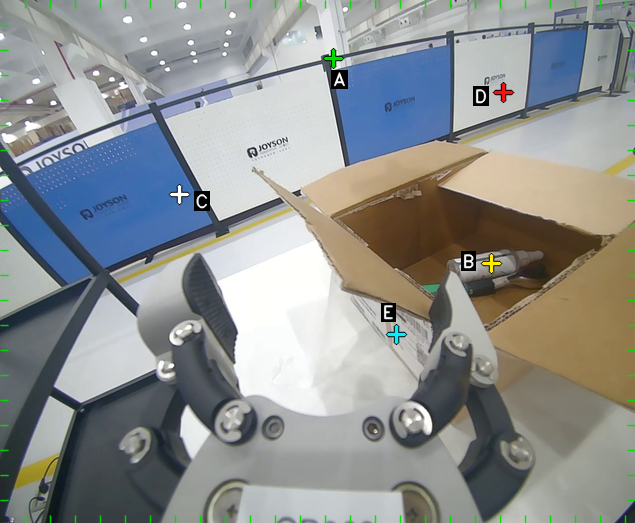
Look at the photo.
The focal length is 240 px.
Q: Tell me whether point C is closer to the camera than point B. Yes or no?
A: No.
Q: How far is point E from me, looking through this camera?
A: 0.28 meters.
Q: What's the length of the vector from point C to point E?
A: 2.42 meters.
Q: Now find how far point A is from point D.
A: 2.39 meters.
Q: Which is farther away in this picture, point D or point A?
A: Point D.
